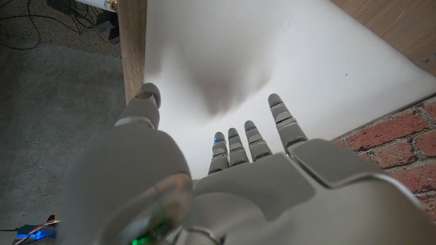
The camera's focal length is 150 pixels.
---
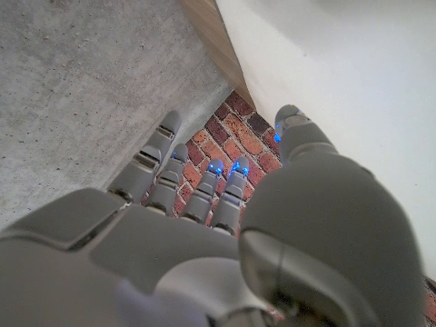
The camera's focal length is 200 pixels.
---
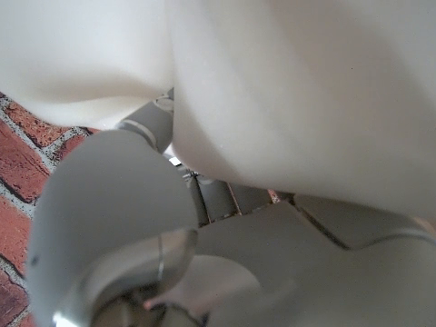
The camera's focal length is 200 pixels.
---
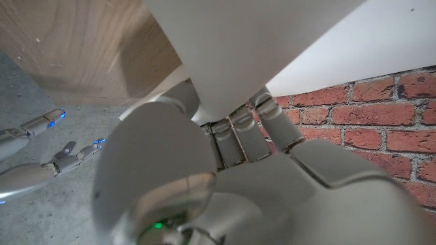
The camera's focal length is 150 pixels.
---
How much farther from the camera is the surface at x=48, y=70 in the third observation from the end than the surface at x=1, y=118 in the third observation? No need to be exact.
6 in
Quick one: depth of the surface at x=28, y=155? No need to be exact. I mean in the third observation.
roughly 11 in
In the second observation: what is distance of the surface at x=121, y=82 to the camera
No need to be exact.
roughly 22 in
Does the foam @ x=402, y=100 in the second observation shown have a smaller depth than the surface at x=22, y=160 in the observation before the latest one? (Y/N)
Y
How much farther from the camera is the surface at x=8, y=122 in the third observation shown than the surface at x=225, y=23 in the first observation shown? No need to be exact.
6 in
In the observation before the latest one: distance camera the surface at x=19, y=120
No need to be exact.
roughly 11 in
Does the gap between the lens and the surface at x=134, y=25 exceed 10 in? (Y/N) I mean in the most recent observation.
N
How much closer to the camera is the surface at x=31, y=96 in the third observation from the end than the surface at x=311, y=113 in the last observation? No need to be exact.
6 in
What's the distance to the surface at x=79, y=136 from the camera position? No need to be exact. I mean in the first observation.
roughly 32 in
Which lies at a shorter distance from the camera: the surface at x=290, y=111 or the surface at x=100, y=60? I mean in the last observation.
the surface at x=100, y=60
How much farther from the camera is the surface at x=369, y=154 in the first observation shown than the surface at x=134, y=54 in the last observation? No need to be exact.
12 in
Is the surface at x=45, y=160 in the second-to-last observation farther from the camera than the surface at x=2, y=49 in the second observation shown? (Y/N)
N
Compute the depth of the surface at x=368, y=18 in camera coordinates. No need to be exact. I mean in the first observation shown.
roughly 7 in
